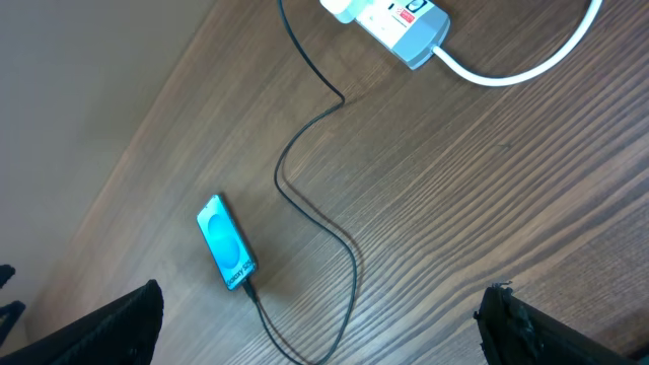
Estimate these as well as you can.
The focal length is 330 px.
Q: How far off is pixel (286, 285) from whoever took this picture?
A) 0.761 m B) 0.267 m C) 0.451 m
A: C) 0.451 m
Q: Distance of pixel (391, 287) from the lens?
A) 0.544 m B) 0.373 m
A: B) 0.373 m
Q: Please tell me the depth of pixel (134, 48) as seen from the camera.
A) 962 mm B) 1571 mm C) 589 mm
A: C) 589 mm
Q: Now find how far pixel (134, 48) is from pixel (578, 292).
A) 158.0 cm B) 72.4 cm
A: B) 72.4 cm
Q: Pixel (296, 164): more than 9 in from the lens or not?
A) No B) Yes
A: B) Yes
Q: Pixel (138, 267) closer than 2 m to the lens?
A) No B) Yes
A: B) Yes
